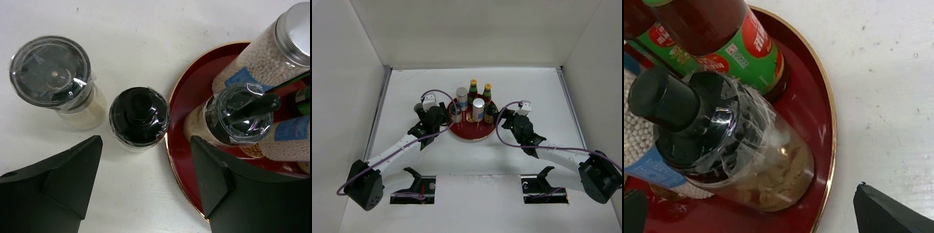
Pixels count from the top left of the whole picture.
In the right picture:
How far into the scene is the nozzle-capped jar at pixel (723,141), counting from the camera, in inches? Roughly 6.9 inches from the viewpoint.
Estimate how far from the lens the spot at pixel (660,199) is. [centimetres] It's roughly 31.3 centimetres from the lens.
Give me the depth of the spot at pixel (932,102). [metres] It's roughly 0.258 metres from the lens.
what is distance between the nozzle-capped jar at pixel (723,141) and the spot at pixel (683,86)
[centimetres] About 3.2 centimetres, straight-line.
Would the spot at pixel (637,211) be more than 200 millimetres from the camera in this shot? No
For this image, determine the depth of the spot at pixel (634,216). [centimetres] Roughly 13.0 centimetres from the viewpoint.
